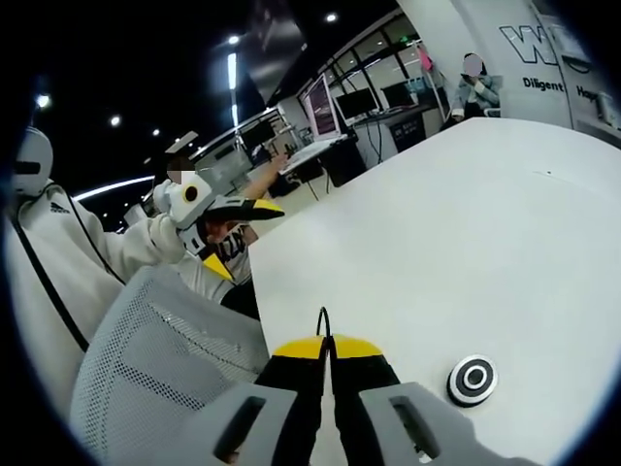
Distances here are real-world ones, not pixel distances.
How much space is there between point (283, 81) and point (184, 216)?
621 mm

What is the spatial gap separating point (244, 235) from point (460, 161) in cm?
85.9

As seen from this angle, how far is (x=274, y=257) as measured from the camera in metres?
0.416

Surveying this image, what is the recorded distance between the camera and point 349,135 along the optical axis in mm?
690

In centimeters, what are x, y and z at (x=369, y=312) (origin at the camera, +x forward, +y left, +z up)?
(21.5, -5.5, -8.2)

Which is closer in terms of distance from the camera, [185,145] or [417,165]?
[417,165]

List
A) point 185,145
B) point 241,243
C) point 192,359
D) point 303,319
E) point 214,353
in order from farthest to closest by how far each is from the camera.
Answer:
point 185,145, point 241,243, point 303,319, point 214,353, point 192,359

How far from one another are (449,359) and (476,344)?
0.029 metres

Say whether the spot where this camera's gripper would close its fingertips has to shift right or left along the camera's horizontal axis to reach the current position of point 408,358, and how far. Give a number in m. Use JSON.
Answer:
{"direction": "right", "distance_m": 0.076}

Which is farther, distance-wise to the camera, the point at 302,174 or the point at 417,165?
the point at 302,174

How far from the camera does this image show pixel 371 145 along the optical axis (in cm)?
195.2

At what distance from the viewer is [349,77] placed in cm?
340.1

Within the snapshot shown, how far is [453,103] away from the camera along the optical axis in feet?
5.275

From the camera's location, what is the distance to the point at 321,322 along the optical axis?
0.761ft

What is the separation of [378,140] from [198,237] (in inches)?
80.54

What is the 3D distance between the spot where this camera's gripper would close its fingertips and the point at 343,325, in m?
0.100

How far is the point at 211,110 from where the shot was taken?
10.920 ft

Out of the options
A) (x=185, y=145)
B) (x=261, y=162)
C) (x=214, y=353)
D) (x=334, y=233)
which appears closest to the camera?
(x=214, y=353)

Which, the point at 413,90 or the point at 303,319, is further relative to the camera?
the point at 413,90

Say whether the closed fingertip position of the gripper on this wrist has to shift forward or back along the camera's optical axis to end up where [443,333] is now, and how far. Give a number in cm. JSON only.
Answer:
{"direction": "forward", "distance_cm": 2.6}

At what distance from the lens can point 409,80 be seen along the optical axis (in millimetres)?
1819

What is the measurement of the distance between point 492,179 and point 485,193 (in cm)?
6.5

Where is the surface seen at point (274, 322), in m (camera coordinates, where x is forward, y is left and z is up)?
(0.266, 0.063, -0.118)

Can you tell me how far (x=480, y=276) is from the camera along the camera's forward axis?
172 mm

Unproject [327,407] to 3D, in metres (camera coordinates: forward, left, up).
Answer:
(0.142, -0.007, -0.155)

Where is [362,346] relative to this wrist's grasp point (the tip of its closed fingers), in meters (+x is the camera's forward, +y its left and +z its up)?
(-0.038, -0.016, 0.011)

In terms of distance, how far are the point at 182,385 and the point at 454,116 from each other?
2.714m
